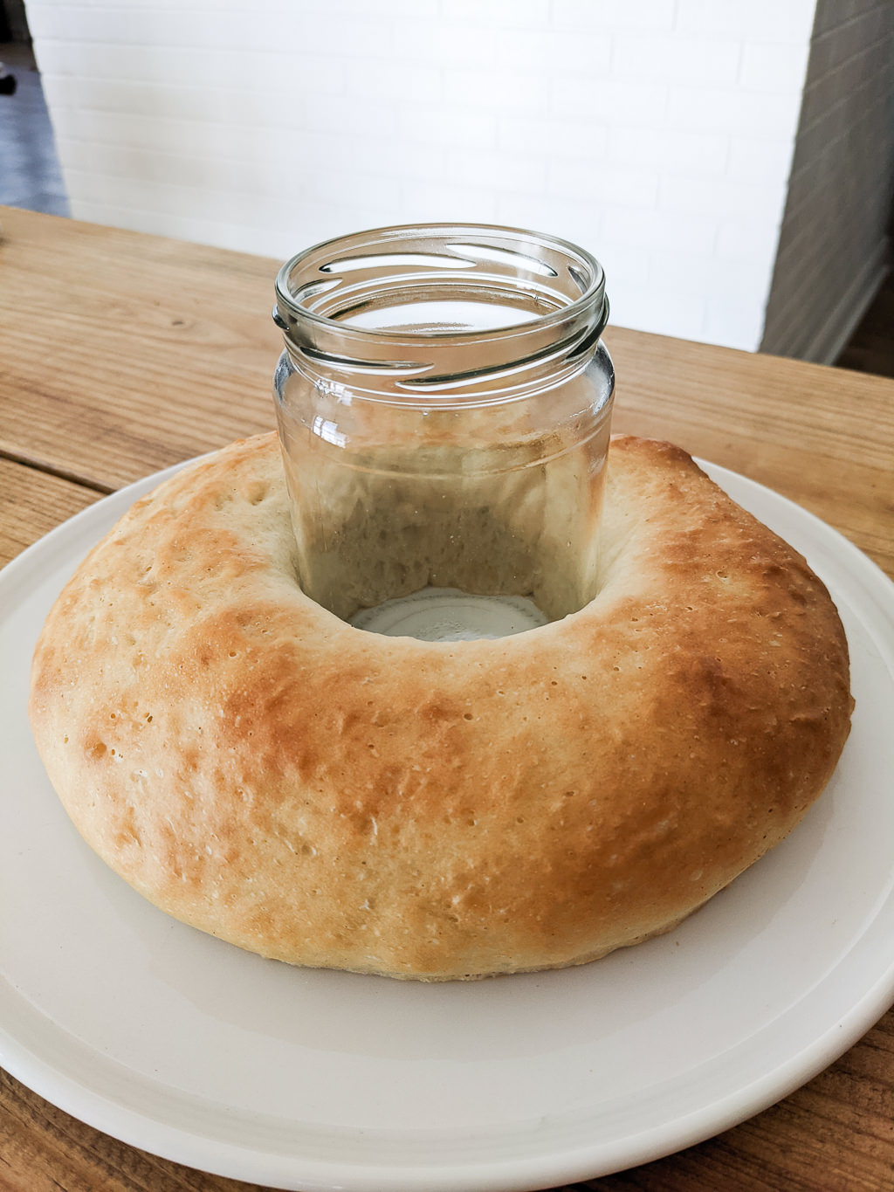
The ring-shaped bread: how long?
0.192 m

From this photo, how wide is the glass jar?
0.091 m

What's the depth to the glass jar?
0.372 m

